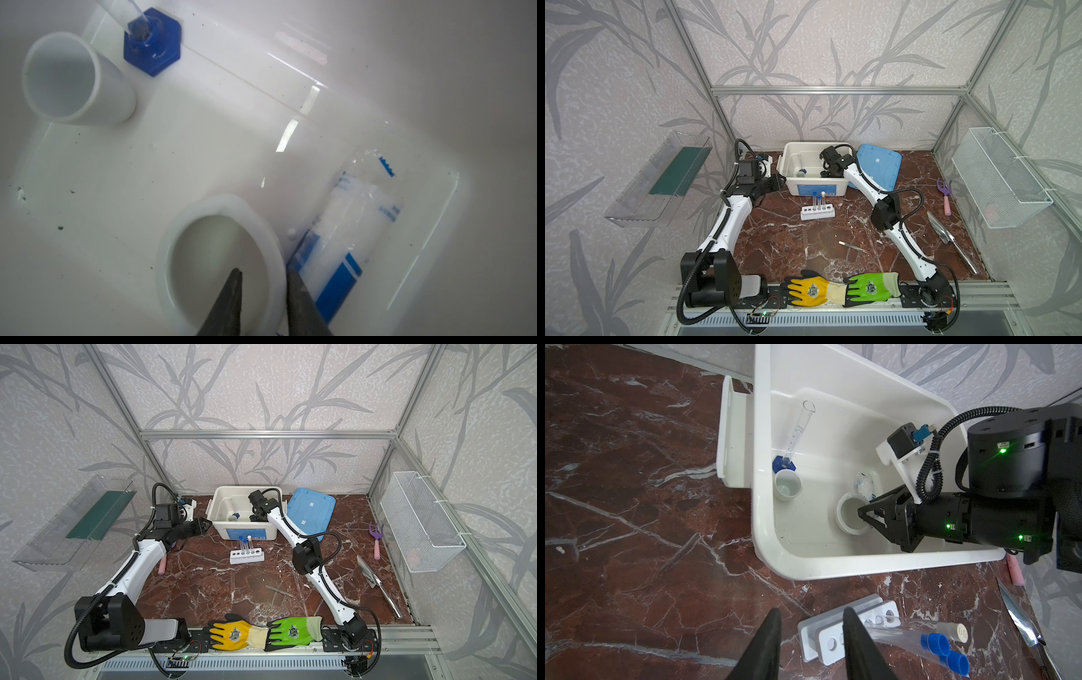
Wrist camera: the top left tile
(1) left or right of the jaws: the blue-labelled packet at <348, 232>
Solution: For the blue-labelled packet at <348, 232>, it's right.
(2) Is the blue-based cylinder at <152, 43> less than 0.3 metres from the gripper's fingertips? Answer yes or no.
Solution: yes
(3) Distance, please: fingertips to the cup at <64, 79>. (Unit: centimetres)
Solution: Around 15.3 centimetres to the cup at <64, 79>.
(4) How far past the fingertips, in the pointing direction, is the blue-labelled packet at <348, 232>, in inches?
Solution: 0.5 inches along the approach axis.
